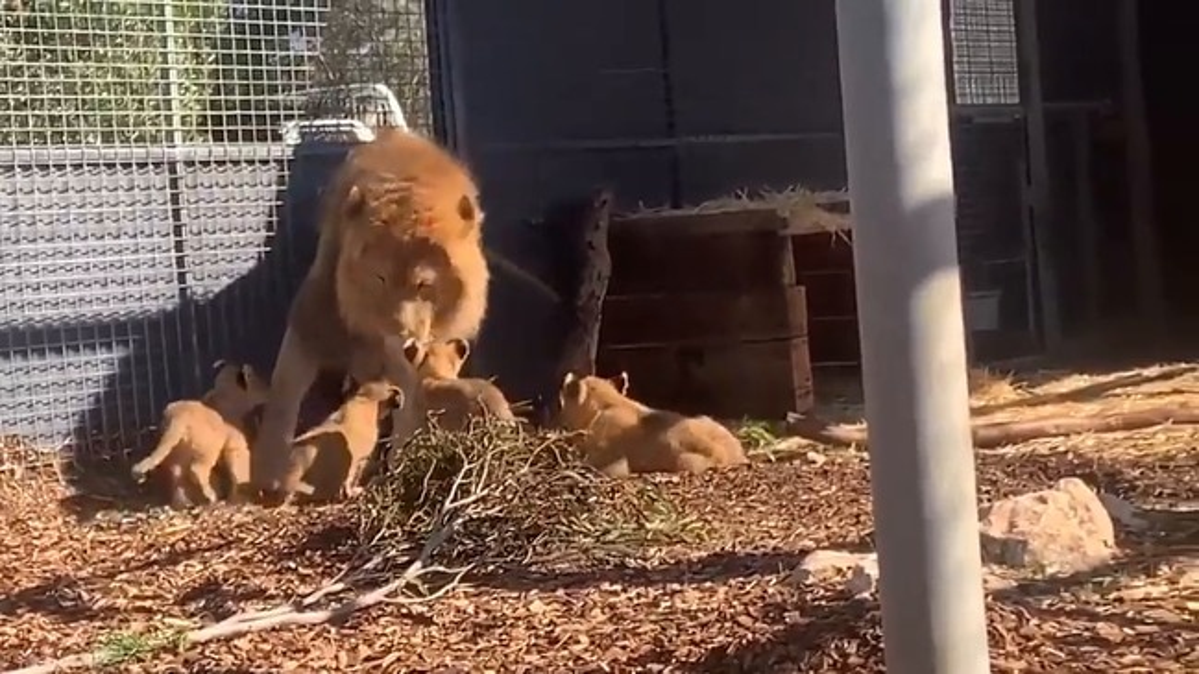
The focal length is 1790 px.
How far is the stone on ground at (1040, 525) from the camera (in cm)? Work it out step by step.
Endpoints: (979, 525), (1114, 525)
Physical span ~ 33.0 cm
Apparent span = 1114 - 979 = 135 px
Depth = focal length * physical span / apparent span = 1790 * 33.0 / 135 = 437.6 cm
